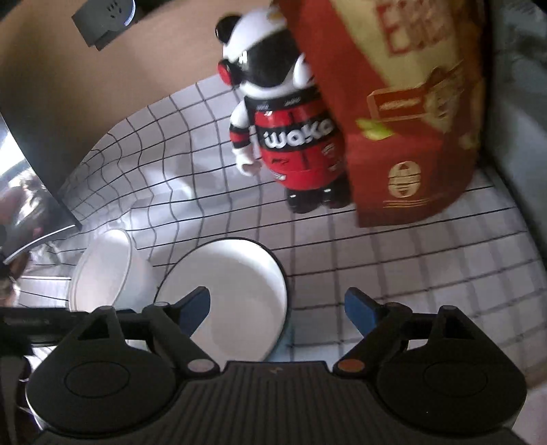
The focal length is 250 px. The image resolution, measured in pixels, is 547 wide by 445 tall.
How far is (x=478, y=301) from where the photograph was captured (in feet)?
0.626

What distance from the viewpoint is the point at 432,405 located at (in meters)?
0.038

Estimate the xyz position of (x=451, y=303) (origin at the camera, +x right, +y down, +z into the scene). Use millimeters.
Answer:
(170, 71, 203)

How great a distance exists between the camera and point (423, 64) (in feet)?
0.414

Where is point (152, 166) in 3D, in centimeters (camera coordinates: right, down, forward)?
(-19.8, -10.0, 36.1)

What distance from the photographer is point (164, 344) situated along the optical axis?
6.4cm

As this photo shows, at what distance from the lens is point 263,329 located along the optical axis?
253 millimetres

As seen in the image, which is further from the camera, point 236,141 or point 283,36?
point 236,141

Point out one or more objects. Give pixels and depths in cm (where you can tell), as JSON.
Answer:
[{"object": "red snack bag", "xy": [410, 120], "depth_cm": 16.0}, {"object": "bear figurine", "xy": [294, 137], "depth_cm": 22.5}, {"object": "dark slanted panel", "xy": [31, 144]}, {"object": "checked white cloth", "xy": [393, 260], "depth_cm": 25.1}]

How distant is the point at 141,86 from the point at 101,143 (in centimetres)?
14.0

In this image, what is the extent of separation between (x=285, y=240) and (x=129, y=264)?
0.633ft

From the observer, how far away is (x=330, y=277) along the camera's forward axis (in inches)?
10.44

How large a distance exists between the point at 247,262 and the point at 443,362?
0.669 feet

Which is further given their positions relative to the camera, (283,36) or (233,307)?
(233,307)

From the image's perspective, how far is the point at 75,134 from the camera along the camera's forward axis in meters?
0.343

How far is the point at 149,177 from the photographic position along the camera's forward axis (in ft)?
1.209

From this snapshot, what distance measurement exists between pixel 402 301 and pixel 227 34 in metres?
0.291

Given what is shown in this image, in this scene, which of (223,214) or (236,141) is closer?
(236,141)
